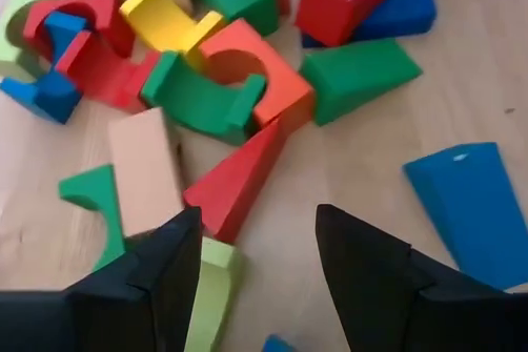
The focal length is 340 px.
Q1. how much left or right till im lined up with the blue wedge near column 474, row 215
Give it in m. Round it. Tell me briefly.
A1. 0.09 m to the right.

Q2. How far should the end effector advance along its axis to be level with the red wedge near column 238, row 179, in m? Round it. Tell me briefly.
A2. 0.04 m from the fingertips.

Q3. Can you tell how far the blue wedge near column 474, row 215 is from the camera, in m? Round it. Tell me briefly.
A3. The camera is 0.14 m from the blue wedge near column 474, row 215.

